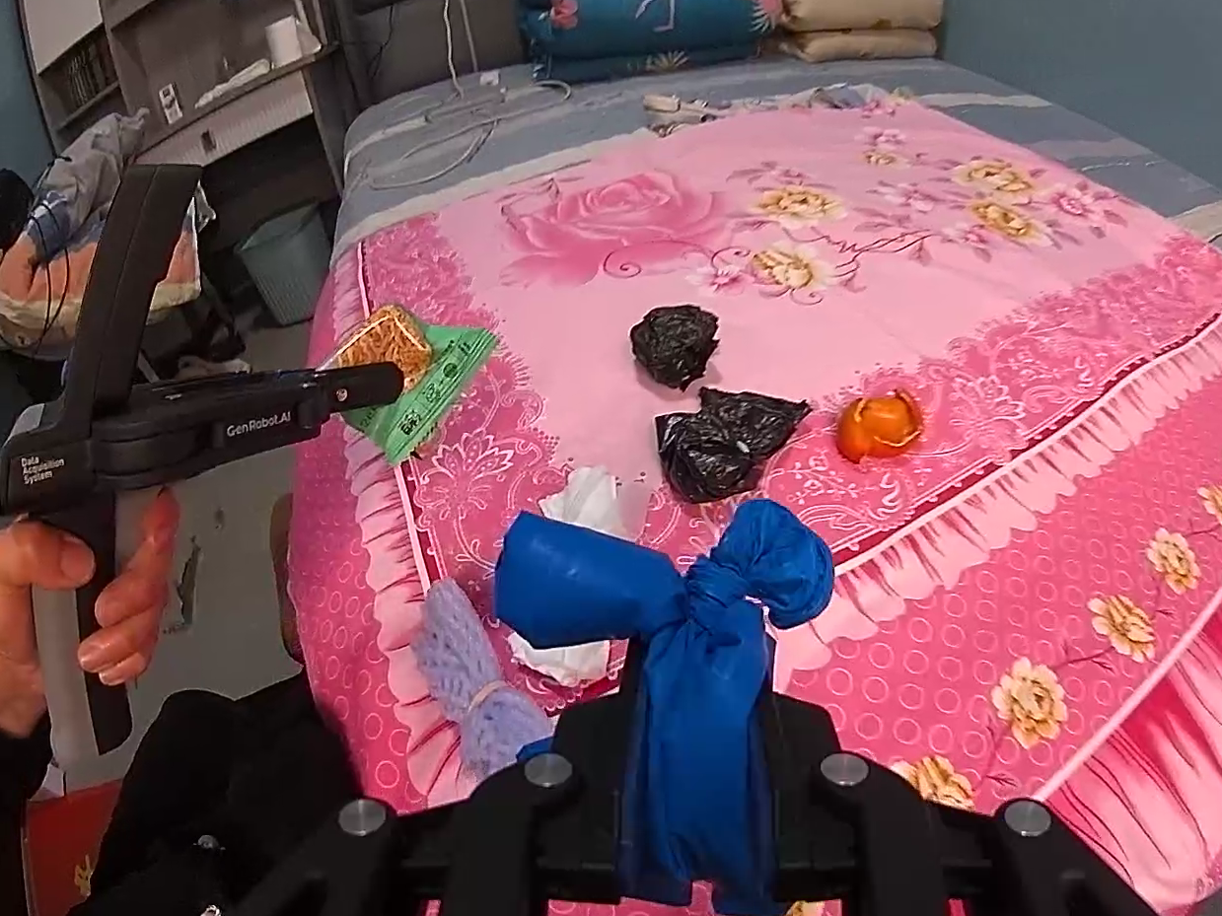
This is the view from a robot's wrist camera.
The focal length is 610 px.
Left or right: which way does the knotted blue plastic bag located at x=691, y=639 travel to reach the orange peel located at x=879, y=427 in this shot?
Right
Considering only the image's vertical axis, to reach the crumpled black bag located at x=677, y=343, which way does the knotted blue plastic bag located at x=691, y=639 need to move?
Up
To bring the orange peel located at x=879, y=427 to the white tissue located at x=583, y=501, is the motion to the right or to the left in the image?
Left
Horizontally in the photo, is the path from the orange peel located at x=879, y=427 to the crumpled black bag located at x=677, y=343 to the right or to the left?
Left
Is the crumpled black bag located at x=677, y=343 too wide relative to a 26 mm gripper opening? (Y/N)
Y
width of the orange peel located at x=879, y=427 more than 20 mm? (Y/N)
Y
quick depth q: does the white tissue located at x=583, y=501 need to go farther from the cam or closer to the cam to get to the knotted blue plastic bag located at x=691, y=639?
Closer
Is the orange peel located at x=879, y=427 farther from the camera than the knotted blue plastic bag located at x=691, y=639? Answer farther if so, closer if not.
Farther
